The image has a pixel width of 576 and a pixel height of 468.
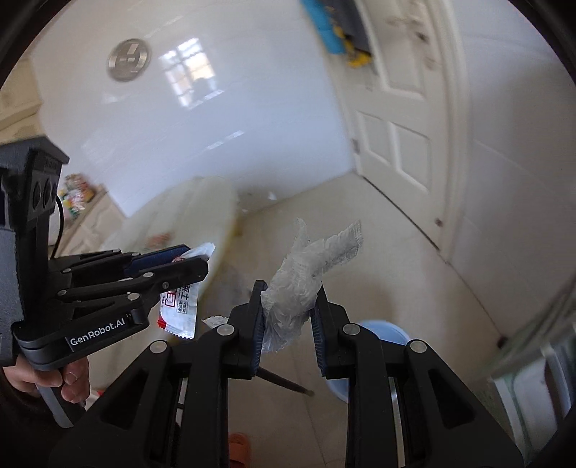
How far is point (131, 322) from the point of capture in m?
0.095

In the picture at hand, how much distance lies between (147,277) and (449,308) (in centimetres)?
97.5

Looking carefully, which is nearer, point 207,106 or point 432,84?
point 432,84

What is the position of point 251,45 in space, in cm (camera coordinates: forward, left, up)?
(94.7, 20.3, 107.3)

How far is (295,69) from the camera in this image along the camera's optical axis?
3.588 ft

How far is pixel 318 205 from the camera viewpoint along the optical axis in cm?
143.0

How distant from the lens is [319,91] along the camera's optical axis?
3.968 feet

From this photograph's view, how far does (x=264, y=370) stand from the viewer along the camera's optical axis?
1.641 feet

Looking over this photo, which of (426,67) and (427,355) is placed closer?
(427,355)

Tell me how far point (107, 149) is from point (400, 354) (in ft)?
5.544

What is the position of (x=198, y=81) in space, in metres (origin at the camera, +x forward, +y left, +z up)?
(1.012, 0.512, 0.868)

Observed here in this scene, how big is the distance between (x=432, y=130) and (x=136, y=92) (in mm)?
1532

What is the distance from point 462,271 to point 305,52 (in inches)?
56.54

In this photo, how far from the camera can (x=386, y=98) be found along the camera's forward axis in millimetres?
768

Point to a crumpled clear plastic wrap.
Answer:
[302, 277]

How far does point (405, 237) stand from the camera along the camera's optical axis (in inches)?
39.91

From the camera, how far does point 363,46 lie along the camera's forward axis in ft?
1.953

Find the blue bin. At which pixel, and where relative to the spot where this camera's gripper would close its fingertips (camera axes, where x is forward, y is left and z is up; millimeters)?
[387, 333], offset (393, -277, -245)

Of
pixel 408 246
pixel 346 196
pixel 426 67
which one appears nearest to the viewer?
pixel 426 67
